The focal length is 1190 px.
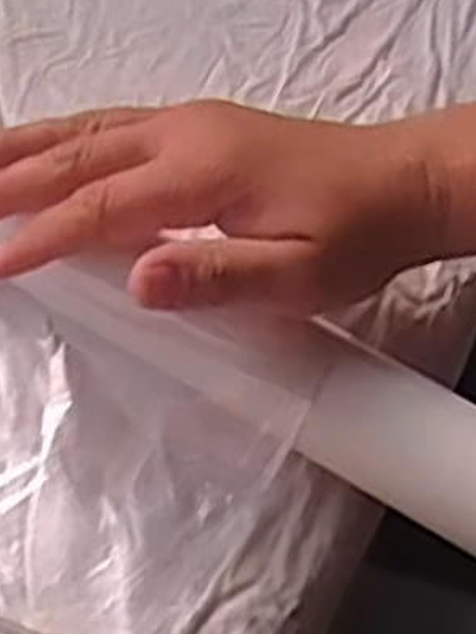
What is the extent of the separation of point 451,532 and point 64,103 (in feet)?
0.683

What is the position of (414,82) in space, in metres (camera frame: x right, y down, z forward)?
(0.070, -0.093, 0.470)

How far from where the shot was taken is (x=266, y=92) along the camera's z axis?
0.463 metres

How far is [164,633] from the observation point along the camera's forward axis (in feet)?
1.179

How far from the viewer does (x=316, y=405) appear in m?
0.368

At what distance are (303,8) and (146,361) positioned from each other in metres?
0.181

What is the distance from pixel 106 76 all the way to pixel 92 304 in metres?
0.119

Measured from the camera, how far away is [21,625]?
35.5 cm

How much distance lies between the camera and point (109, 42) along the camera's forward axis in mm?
467

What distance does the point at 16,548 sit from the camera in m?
0.367

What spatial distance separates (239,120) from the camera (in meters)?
0.359

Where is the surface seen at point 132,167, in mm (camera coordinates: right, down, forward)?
(-31, -44, 348)

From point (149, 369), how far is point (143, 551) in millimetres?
58

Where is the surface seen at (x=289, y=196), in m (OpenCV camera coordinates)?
(0.015, -0.035, 0.341)

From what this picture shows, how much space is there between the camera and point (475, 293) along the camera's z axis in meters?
0.432

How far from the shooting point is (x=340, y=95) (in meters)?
0.468

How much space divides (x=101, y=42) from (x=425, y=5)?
0.448 ft
